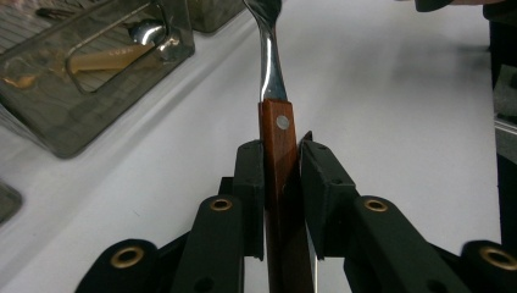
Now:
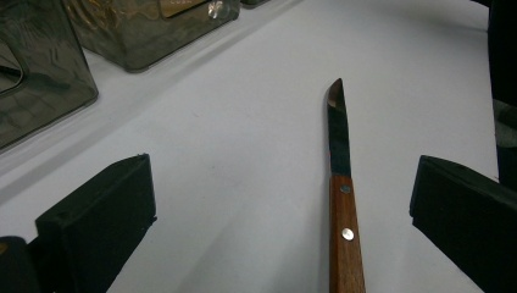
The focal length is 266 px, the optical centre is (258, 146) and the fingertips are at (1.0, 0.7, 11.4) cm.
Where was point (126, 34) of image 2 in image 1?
[37, 119]
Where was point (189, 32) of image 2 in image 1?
[132, 90]
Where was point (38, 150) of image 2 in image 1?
out of view
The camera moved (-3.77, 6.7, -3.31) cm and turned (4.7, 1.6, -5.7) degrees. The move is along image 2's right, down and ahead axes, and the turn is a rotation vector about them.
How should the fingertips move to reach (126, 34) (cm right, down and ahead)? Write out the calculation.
Match in image 1: (37, 119)
Lens distortion: small
Without the rotation = (37, 119) rotated by (-4.7, -1.6, 5.7) degrees = (29, 118)
Shift in x = 29 - 126 = -97 px
Pixels from centre = 29 - 258 = -229 px
Depth = (focal length * move right - pixels from centre * move ahead) / shift = (266 * (-3.77) - (-229) * (-3.31)) / (-97) = (-1002.82 - 757.99) / (-97) = -1760.81 / (-97) = 18.2 cm
Right of the camera = (x - centre x) * depth / focal length = (126 - 258) * 18.2 / 266 = -9.0 cm
Down from the camera = (y - centre y) * depth / focal length = (34 - 146) * 18.2 / 266 = -7.7 cm
From the fingertips = (right, down, depth) - fingertips = (-9.0, -7.7, 18.2) - (1.0, 0.7, 11.4) = (-10.0, -8.4, 6.8) cm
Between the fingers? no
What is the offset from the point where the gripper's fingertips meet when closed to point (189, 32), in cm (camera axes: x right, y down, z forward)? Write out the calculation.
Match in image 1: (132, 90)
Lens distortion: small
Without the rotation = (132, 90) rotated by (-4.7, -1.6, 5.7) degrees = (130, 99)
Shift in y = 99 - 32 = 67 px
Pixels from centre = 99 - 146 = -47 px
Depth = (focal length * move down - pixels from centre * move ahead) / shift = (266 * 6.7 - (-47) * (-3.31)) / 67 = (1782.2 - 155.57) / 67 = 1626.63 / 67 = 24.3 cm
Right of the camera = (x - centre x) * depth / focal length = (189 - 258) * 24.3 / 266 = -6.3 cm
Down from the camera = (y - centre y) * depth / focal length = (32 - 146) * 24.3 / 266 = -10.4 cm
From the fingertips = (right, down, depth) - fingertips = (-6.3, -10.4, 24.3) - (1.0, 0.7, 11.4) = (-7.3, -11.1, 12.9) cm
Between the fingers? no
